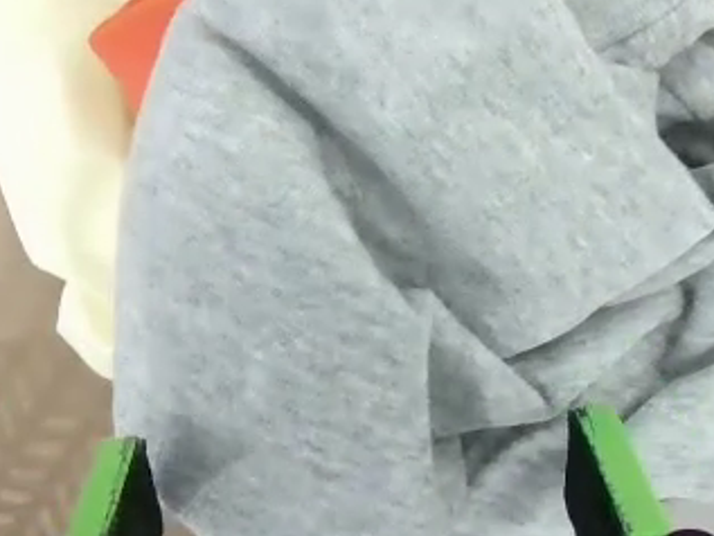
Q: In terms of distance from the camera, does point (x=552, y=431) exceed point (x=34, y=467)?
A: No.
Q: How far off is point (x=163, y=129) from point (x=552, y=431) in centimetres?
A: 9.6 centimetres.
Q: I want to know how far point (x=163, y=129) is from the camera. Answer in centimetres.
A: 13.9 centimetres.
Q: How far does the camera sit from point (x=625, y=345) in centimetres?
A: 15.5 centimetres.
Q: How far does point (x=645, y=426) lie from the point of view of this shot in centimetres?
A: 15.8 centimetres.
